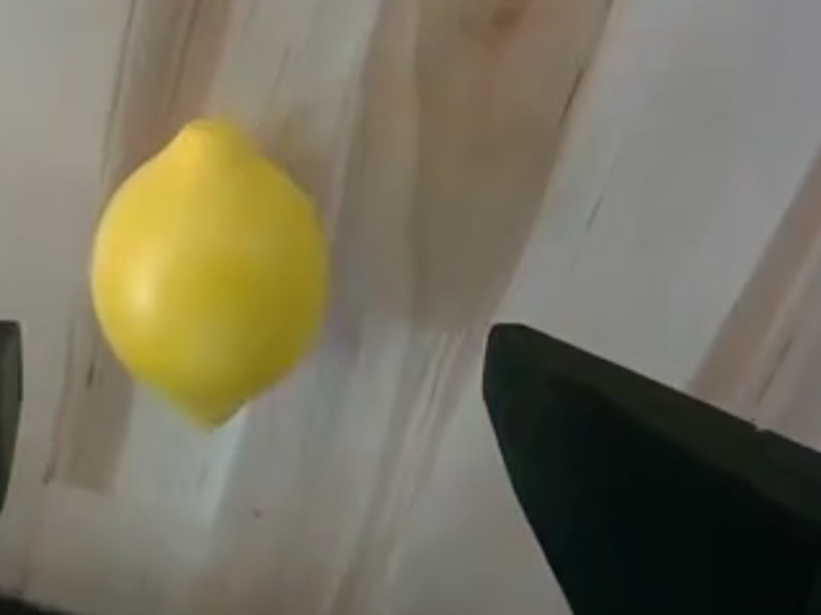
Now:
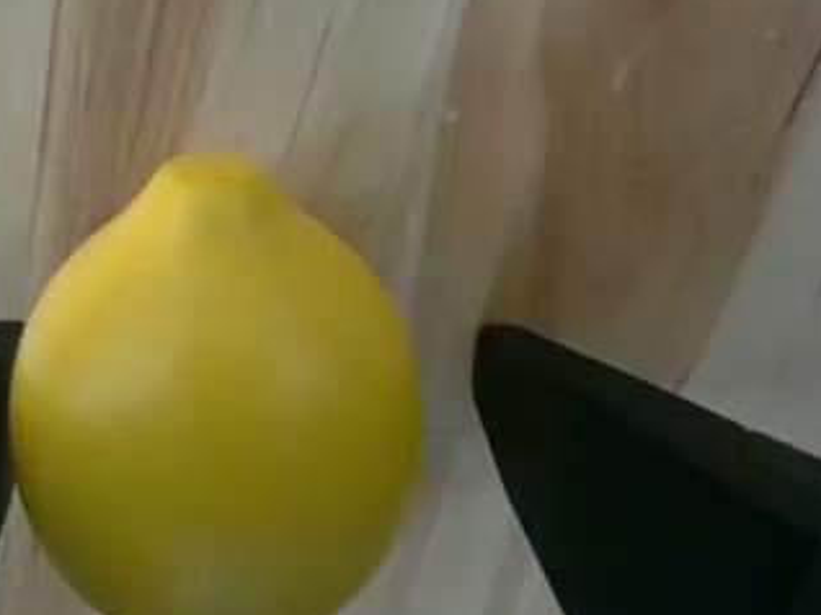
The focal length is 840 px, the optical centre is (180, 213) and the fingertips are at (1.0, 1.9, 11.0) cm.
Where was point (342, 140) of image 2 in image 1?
[295, 117]
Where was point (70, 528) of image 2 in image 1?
[119, 328]
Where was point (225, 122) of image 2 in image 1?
[226, 101]
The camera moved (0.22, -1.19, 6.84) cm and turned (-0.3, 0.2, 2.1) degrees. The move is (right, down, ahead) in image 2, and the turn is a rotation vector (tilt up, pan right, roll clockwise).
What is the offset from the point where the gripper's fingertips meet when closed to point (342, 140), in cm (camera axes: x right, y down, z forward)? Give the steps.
Same point in image 1: (295, 117)
Lens distortion: small
With the camera's turn undone = (295, 117) rotated by (0.3, -0.2, -2.1) degrees = (288, 108)
Shift in x = 288 - 342 = -54 px
Pixels from centre = 288 - 180 = 108 px
Depth = (focal length * move right - pixels from centre * move ahead) / shift = (840 * 0.22 - 108 * 6.84) / (-54) = (184.8 - 738.72) / (-54) = -553.92 / (-54) = 10.3 cm
Right of the camera = (x - centre x) * depth / focal length = (342 - 180) * 10.3 / 840 = 2.0 cm
Down from the camera = (y - centre y) * depth / focal length = (140 - 213) * 10.3 / 840 = -0.9 cm
Offset = (right, down, depth) - fingertips = (2.0, -0.9, 10.3) - (1.0, 1.9, 11.0) = (1.0, -2.8, -0.7) cm
Would the fingertips close on that exact spot? no
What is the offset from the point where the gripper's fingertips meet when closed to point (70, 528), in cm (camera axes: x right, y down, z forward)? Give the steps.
Same point in image 1: (119, 328)
Lens distortion: small
With the camera's turn undone = (119, 328) rotated by (0.3, -0.2, -2.1) degrees = (120, 326)
Shift in y = 326 - 528 = -202 px
Pixels from centre = 326 - 213 = 113 px
Depth = (focal length * move down - pixels from centre * move ahead) / shift = (840 * (-1.19) - 113 * 6.84) / (-202) = (-999.6 - 772.92) / (-202) = -1772.52 / (-202) = 8.8 cm
Right of the camera = (x - centre x) * depth / focal length = (70 - 180) * 8.8 / 840 = -1.2 cm
Down from the camera = (y - centre y) * depth / focal length = (528 - 213) * 8.8 / 840 = 3.3 cm
Offset = (right, down, depth) - fingertips = (-1.2, 3.3, 8.8) - (1.0, 1.9, 11.0) = (-2.2, 1.4, -2.2) cm
Would the fingertips close on that exact spot? maybe
